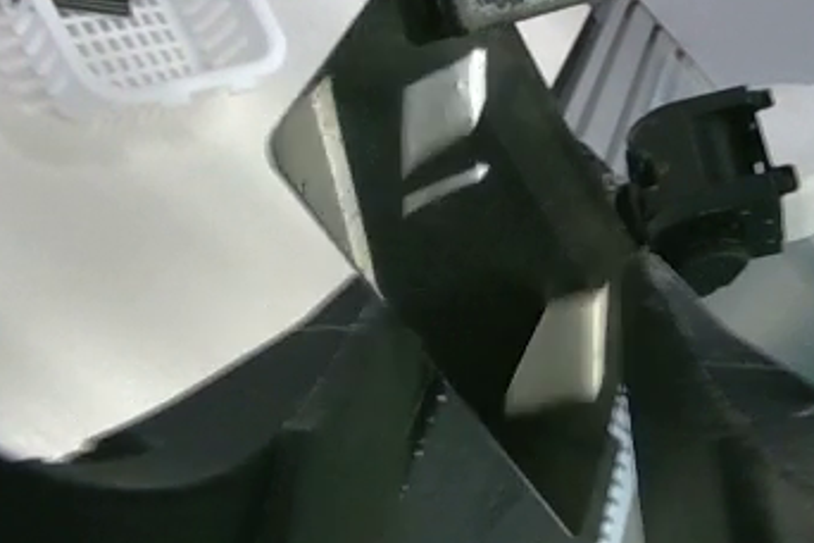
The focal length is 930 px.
Determine whether a 5.6 inches forward translation of the gripper moves the fingertips beyond the point level with the white tray near x=201, y=48. Return JSON. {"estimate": false}
To reach the card holder near x=453, y=182, does the white tray near x=201, y=48 need to go left or right, judging by the image? Return JSON. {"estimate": "right"}
What depth direction, closer to the camera or farther from it, takes the white tray near x=201, y=48 to the card holder near x=453, y=182? Return JSON. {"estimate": "closer"}
Relative to the white tray near x=201, y=48, is the card holder near x=453, y=182 up or down in the image? Return JSON. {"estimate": "down"}
